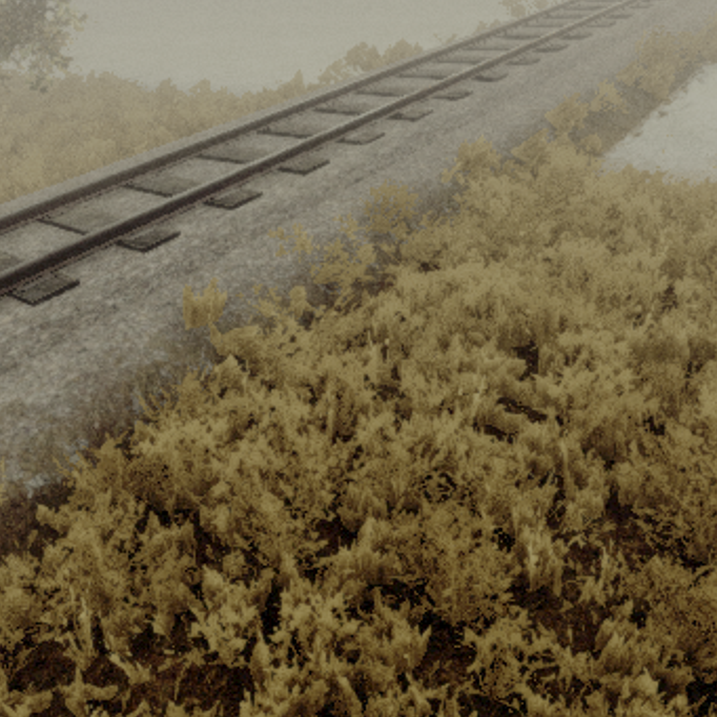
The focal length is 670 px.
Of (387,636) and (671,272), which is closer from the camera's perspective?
(387,636)

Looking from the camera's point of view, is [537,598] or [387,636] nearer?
[387,636]

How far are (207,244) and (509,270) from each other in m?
3.18

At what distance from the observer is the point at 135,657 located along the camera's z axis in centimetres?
376

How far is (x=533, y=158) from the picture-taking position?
10164 millimetres

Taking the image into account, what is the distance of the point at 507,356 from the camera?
642 cm

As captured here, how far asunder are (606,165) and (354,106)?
4131mm

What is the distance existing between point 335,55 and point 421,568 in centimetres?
2159

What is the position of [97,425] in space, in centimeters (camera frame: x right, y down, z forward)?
(-206, 53, 504)

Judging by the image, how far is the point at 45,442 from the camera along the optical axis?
476 centimetres

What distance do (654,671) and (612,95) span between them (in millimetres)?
10466

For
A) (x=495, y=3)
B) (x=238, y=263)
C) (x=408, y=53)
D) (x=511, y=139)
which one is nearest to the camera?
(x=238, y=263)

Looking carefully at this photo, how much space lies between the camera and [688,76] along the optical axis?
15.3m

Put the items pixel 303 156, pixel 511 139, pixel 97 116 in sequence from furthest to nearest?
pixel 97 116 > pixel 511 139 > pixel 303 156

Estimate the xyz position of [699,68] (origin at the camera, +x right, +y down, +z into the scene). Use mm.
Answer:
(7119, -6137, 15934)

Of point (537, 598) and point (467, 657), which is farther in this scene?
point (537, 598)

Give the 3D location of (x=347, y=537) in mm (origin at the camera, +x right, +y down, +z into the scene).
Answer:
(-88, 1231, 4578)

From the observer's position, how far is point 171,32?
30211 millimetres

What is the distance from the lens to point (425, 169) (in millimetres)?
9524

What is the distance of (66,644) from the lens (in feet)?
12.5

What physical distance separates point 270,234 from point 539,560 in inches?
181

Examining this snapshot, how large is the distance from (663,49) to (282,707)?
1487 centimetres

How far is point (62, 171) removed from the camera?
11.0 meters
